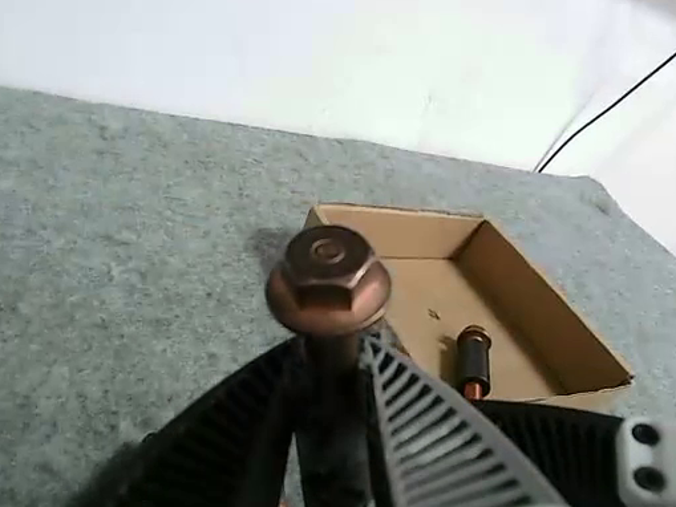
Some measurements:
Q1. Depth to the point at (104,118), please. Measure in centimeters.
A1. 40.6 cm

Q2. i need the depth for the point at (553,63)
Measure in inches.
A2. 26.4 in

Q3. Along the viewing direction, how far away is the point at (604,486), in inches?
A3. 4.4 in

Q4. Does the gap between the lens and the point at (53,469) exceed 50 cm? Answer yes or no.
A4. no

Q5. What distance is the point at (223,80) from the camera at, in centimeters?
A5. 49.7 cm

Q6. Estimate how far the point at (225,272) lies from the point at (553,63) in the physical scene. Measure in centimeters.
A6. 50.3 cm

